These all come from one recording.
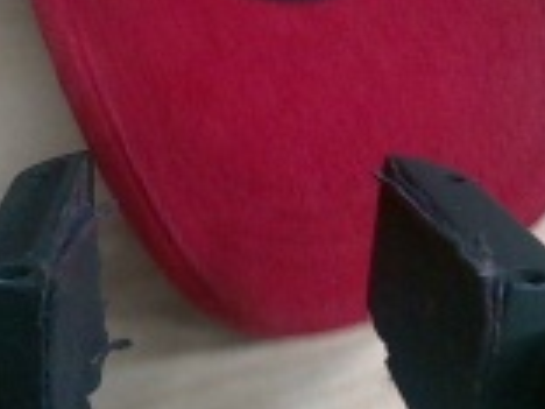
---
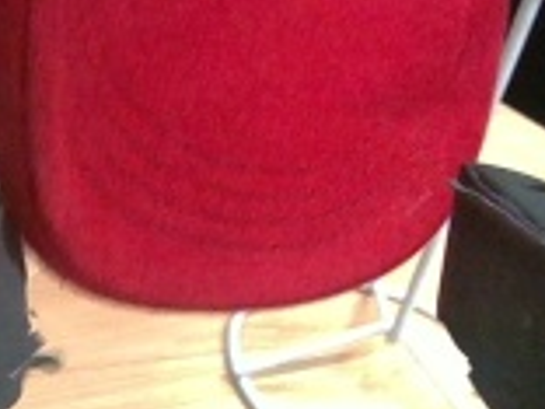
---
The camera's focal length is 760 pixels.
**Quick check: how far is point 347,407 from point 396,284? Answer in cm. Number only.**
10.4

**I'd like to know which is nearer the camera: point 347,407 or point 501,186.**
point 501,186

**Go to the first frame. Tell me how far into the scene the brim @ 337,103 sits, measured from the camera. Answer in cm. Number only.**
18.6

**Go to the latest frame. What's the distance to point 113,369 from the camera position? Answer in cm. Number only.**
31.1

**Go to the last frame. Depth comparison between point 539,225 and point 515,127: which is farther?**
point 515,127

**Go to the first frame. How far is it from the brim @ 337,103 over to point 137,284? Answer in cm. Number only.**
6.6

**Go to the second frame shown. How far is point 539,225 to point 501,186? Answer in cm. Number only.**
1.1

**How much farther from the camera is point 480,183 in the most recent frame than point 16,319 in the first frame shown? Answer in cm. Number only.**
2.9

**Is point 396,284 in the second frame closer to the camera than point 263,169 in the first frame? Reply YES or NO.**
NO

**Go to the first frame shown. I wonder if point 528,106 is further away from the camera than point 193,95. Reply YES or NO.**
YES

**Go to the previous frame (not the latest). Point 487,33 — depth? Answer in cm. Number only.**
21.5

